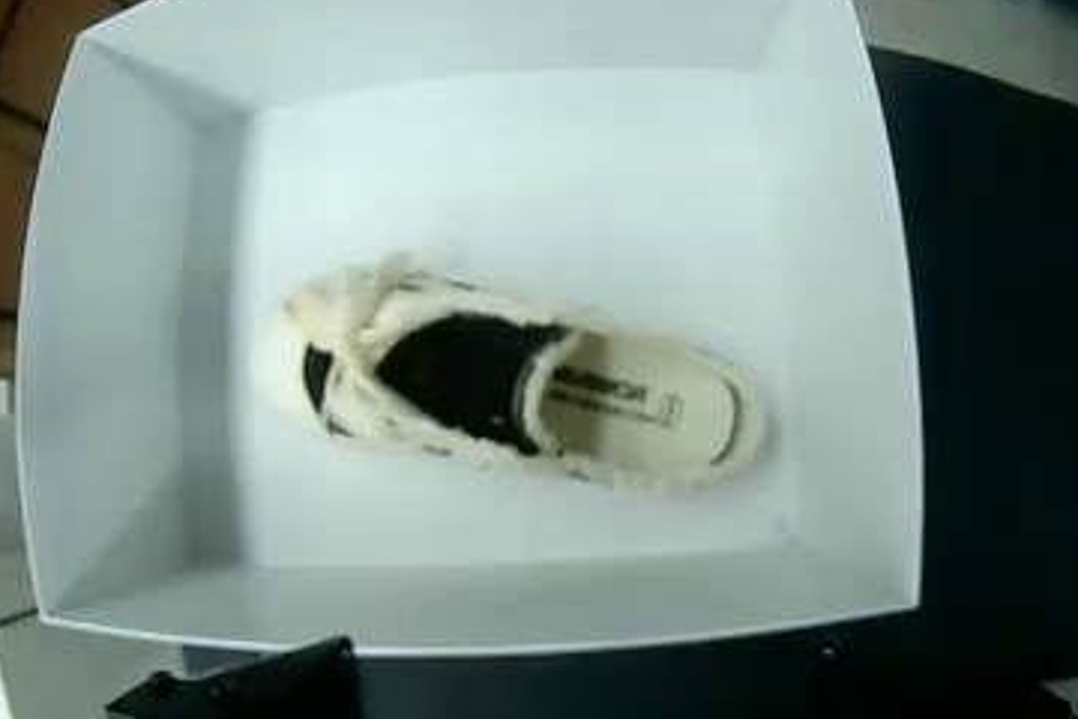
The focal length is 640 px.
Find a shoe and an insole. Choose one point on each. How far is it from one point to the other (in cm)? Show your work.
Shoe: pixel (396, 355), depth ≈ 28.2 cm
Insole: pixel (630, 405), depth ≈ 31.7 cm
Gap across the image ≈ 11.2 cm
Depth gap = 31.7 - 28.2 = 3.5 cm
Distance = √(gap across the image² + depth gap²) = √(11.2² + 3.5²) = 11.7 cm
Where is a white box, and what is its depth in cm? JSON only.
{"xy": [609, 112], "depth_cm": 34.1}
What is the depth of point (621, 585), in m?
0.284
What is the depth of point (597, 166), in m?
0.341
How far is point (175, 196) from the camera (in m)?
0.321
